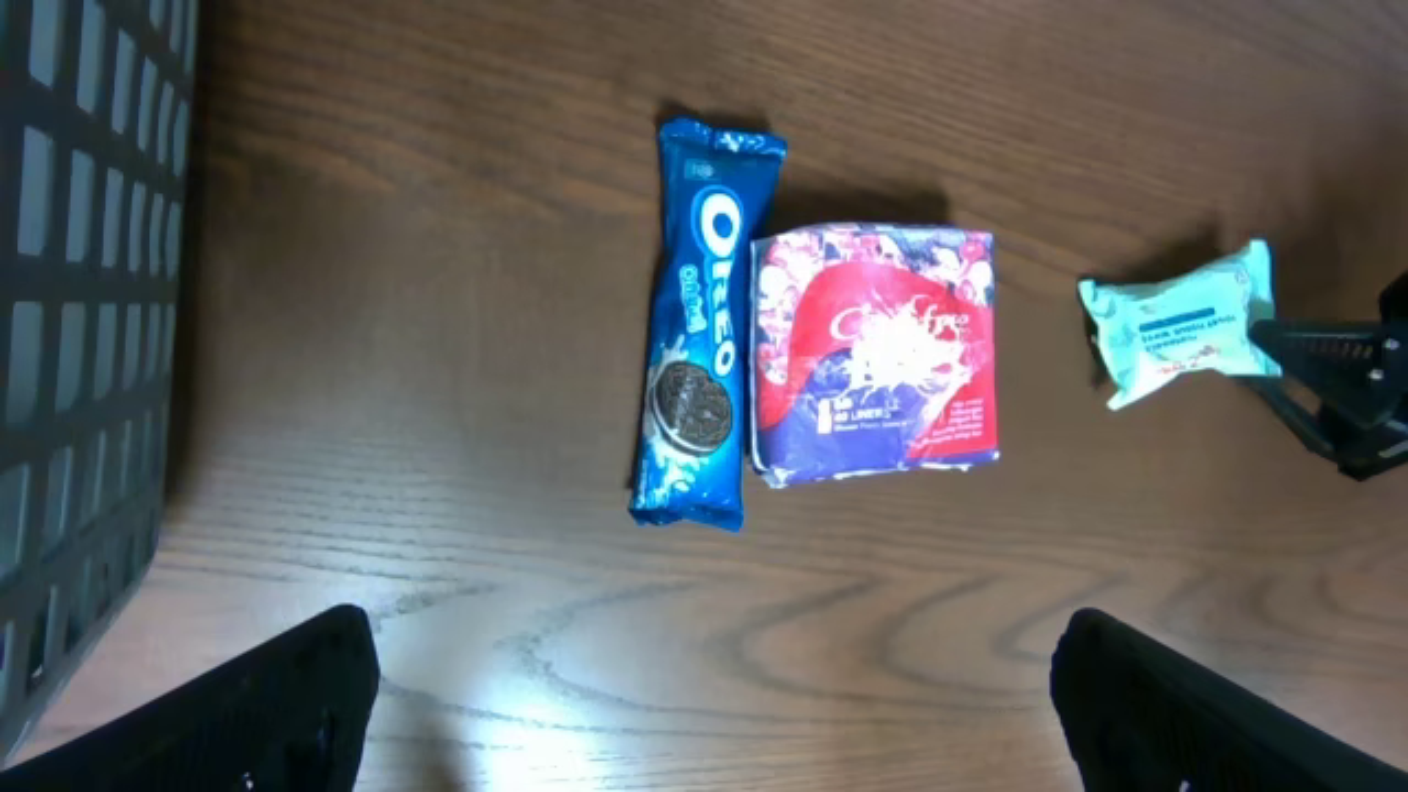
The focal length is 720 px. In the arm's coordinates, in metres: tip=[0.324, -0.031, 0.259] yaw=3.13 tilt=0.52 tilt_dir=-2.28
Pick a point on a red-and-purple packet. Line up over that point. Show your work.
Red-and-purple packet: pixel (872, 293)
Going straight down, the gripper lands at: (517, 429)
Error right in the image ≈ 0.157 m
Error up in the image ≈ 0.067 m
Image right, in the arm's axes = (cos(yaw), sin(yaw)) = (cos(3.13), sin(3.13)) = (-1.000, 0.012)
Image up, in the arm's axes = (-sin(yaw), cos(yaw)) = (-0.012, -1.000)
Move = error right × image right + error up × image up = 0.157 × (-1.000, 0.012) + 0.067 × (-0.012, -1.000) = (-0.158, -0.065) m
New position = tip + move = (0.324, -0.031) + (-0.158, -0.065) = (0.166, -0.096) m
Length of the move = √((-0.158)² + (-0.065)²) = 0.171 m
Lined up already (within 0.02 m)? 0.171 ≥ 0.02, so no
